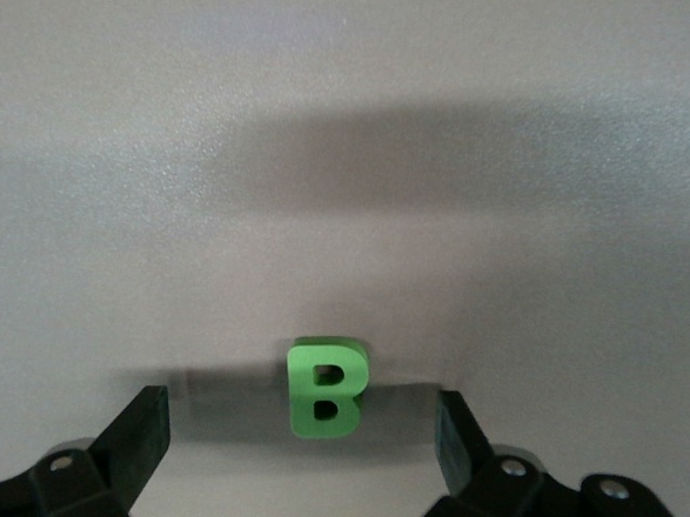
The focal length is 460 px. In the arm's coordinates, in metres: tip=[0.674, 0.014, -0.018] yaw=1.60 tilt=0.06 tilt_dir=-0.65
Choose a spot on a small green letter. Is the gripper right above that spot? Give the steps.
Small green letter: pixel (329, 367)
Where the gripper would land: (303, 412)
Error right in the image ≈ 0.011 m
Error up in the image ≈ 0.024 m
Image right, in the arm's axes = (cos(yaw), sin(yaw)) = (cos(1.60), sin(1.60)) = (-0.029, 1.000)
Image up, in the arm's axes = (-sin(yaw), cos(yaw)) = (-1.000, -0.029)
Move = error right · image right + error up · image up = 0.011 · (-0.029, 1.000) + 0.024 · (-1.000, -0.029) = (-0.024, 0.010) m
Target = tip + move = (0.674, 0.014) + (-0.024, 0.010) = (0.650, 0.024) m
Distance to move = √((-0.024)² + 0.010²) = 0.026 m
Lined up (within 0.02 m)? 0.026 ≥ 0.02, so no
